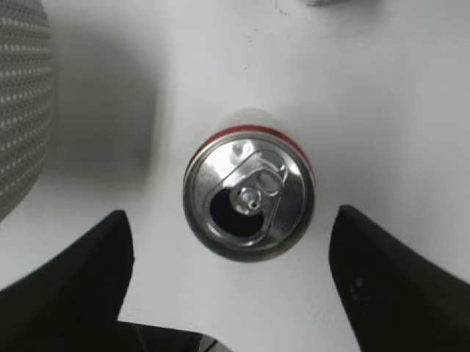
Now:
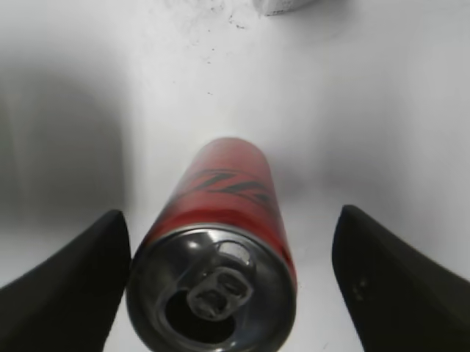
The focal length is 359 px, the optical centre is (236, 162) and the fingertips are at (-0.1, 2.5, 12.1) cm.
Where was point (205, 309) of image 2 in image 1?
[243, 203]
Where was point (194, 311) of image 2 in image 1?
[233, 206]
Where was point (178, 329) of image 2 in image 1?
[218, 223]
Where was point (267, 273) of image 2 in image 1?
[295, 179]
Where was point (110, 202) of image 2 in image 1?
[137, 156]
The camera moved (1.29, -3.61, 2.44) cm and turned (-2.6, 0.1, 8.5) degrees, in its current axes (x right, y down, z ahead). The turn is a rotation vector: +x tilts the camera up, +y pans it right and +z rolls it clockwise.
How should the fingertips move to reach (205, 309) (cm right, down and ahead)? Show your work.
In image 1: (243, 203)
Lens distortion: small
With the camera's turn undone = (243, 203) rotated by (2.6, -0.1, -8.5) degrees = (247, 185)
Shift in y = 185 - 309 = -124 px
Pixels from centre = 185 - 162 = 23 px
Depth = (focal length × move down - pixels from centre × move ahead) / shift = (359 × (-3.61) - 23 × 2.44) / (-124) = (-1295.99 - 56.12) / (-124) = -1352.11 / (-124) = 10.9 cm
Right of the camera = (x - centre x) × depth / focal length = (205 - 236) × 10.9 / 359 = -0.9 cm
Down from the camera = (y - centre y) × depth / focal length = (309 - 162) × 10.9 / 359 = 4.5 cm
From the fingertips = (right, down, depth) - fingertips = (-0.9, 4.5, 10.9) - (-0.1, 2.5, 12.1) = (-0.8, 2.0, -1.2) cm
Between the fingers? maybe
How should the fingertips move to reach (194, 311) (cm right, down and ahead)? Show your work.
In image 1: (233, 206)
Lens distortion: small
With the camera's turn undone = (233, 206) rotated by (2.6, -0.1, -8.5) degrees = (238, 190)
Shift in y = 190 - 311 = -121 px
Pixels from centre = 190 - 162 = 28 px
Depth = (focal length × move down - pixels from centre × move ahead) / shift = (359 × (-3.61) - 28 × 2.44) / (-121) = (-1295.99 - 68.32) / (-121) = -1364.31 / (-121) = 11.3 cm
Right of the camera = (x - centre x) × depth / focal length = (194 - 236) × 11.3 / 359 = -1.3 cm
Down from the camera = (y - centre y) × depth / focal length = (311 - 162) × 11.3 / 359 = 4.7 cm
From the fingertips = (right, down, depth) - fingertips = (-1.3, 4.7, 11.3) - (-0.1, 2.5, 12.1) = (-1.2, 2.2, -0.8) cm
Between the fingers? maybe
